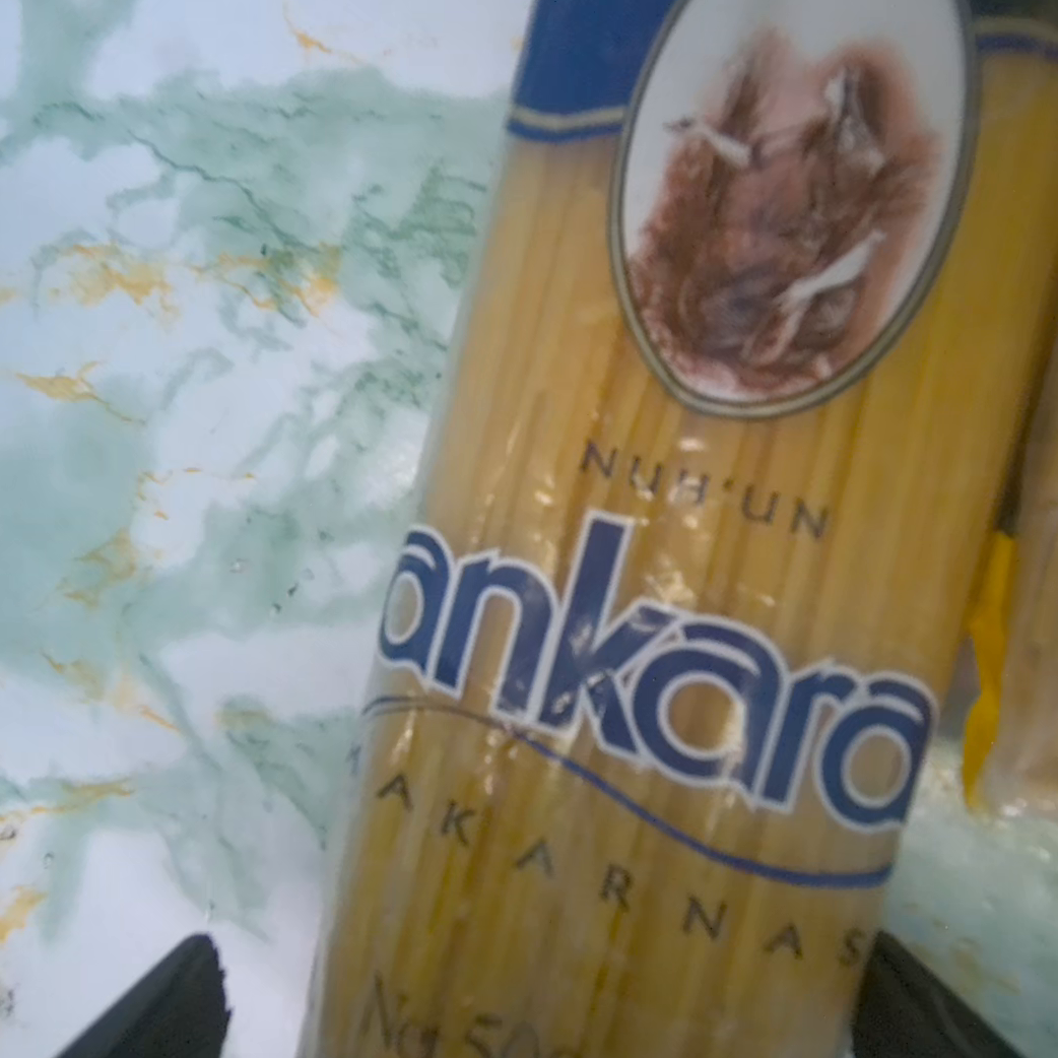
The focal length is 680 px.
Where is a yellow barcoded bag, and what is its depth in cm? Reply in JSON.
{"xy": [792, 185], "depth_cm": 7.5}
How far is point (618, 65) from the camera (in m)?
0.080
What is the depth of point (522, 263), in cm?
8.4
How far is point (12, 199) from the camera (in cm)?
13.9
